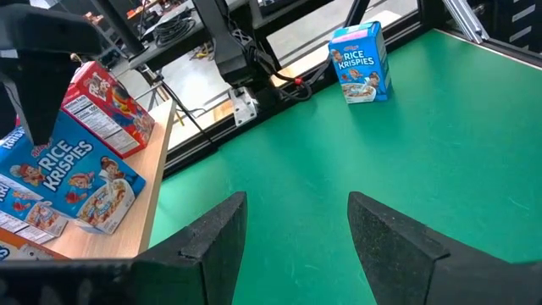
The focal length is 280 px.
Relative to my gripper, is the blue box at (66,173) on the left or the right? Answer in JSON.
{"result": "left"}

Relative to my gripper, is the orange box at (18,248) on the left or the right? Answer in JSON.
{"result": "left"}

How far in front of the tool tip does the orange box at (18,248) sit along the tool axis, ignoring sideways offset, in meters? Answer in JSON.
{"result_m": 0.107}

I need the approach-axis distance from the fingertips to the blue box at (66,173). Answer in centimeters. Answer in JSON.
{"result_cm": 14.5}

